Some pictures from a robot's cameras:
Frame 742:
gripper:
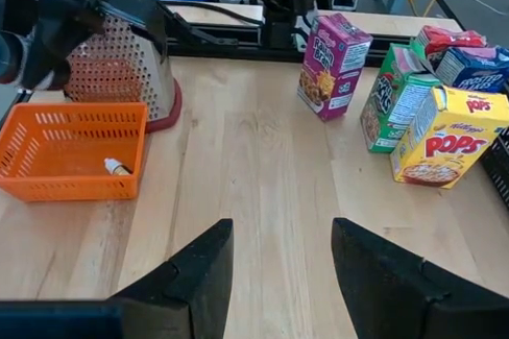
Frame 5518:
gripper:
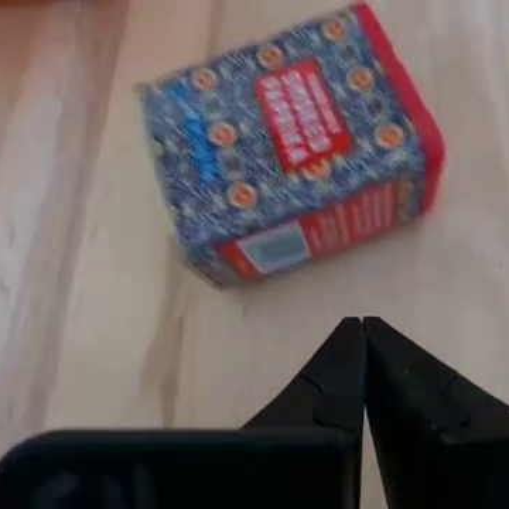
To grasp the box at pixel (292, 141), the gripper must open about 8.0 cm.
